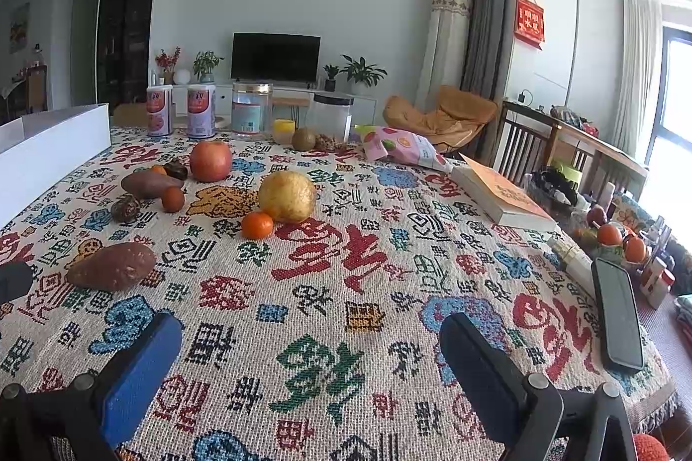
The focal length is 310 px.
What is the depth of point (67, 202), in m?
0.351
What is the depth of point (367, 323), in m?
0.238
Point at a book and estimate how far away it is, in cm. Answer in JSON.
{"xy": [500, 196], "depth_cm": 43.1}
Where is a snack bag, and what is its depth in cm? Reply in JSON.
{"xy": [398, 145], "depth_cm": 58.7}
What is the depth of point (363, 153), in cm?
64.2
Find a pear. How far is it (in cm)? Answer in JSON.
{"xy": [288, 196], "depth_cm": 31.7}
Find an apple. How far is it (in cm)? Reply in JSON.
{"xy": [210, 160], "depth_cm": 42.0}
